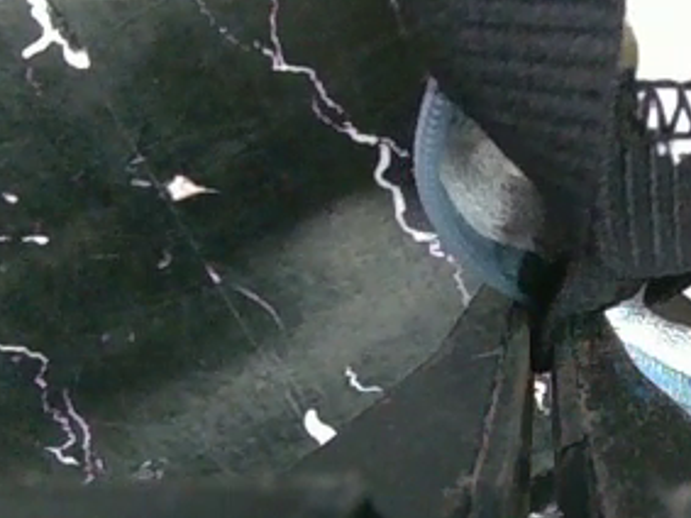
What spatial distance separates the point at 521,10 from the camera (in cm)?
8.9

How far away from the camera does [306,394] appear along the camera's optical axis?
0.714ft

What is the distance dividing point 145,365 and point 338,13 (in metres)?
0.074

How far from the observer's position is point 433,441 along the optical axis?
0.089 metres

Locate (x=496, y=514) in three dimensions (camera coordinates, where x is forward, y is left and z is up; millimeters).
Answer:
(76, -11, -18)

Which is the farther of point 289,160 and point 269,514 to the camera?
point 289,160

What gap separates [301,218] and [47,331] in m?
0.048

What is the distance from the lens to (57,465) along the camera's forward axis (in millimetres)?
209

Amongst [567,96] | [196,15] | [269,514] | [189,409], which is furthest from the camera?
[189,409]

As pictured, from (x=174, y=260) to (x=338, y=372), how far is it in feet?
0.131

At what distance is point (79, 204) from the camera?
196mm

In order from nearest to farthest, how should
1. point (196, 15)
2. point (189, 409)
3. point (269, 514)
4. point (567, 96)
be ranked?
1. point (269, 514)
2. point (567, 96)
3. point (196, 15)
4. point (189, 409)

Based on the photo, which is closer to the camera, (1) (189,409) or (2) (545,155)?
(2) (545,155)

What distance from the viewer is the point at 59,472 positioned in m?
0.210

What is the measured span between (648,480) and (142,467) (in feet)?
0.494

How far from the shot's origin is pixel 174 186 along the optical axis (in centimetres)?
19.9

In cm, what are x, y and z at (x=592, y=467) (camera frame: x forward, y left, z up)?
(8.0, -1.9, -1.6)

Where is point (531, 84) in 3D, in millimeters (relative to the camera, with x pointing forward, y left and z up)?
(93, -17, 16)

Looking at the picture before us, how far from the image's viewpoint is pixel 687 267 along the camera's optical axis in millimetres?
118

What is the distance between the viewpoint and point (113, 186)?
196 millimetres

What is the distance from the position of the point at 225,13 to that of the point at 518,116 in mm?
106

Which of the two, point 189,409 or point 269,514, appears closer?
point 269,514

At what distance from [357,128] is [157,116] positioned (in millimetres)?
36
